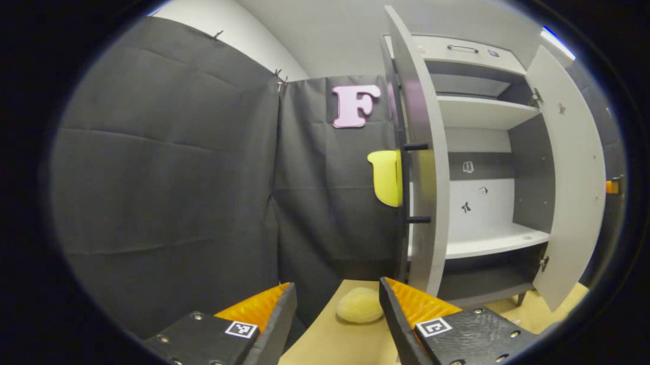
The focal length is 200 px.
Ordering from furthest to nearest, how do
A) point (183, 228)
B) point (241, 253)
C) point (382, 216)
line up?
point (382, 216), point (241, 253), point (183, 228)

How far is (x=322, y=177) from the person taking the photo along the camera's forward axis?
3.309 feet

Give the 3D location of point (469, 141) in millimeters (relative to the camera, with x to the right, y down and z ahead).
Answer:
(570, -190, 594)

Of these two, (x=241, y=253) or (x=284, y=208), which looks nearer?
(x=241, y=253)

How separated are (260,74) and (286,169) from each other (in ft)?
2.333

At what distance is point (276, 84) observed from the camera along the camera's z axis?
114.3cm

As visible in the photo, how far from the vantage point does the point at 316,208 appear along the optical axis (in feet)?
3.267

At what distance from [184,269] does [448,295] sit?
0.884 m

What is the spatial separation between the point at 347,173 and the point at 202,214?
715mm

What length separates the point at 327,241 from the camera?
0.970 meters

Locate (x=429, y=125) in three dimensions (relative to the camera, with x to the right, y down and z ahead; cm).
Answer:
(11.5, -7.3, 18.3)

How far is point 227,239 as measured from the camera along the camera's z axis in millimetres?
694

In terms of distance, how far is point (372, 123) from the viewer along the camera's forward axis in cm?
99.2

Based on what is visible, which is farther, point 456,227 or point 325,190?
point 325,190

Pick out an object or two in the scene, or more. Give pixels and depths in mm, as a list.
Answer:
- grey cabinet [481,165]: 578 mm

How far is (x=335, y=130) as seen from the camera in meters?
1.027

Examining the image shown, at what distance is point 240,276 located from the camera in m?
0.702

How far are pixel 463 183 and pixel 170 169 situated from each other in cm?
107.4
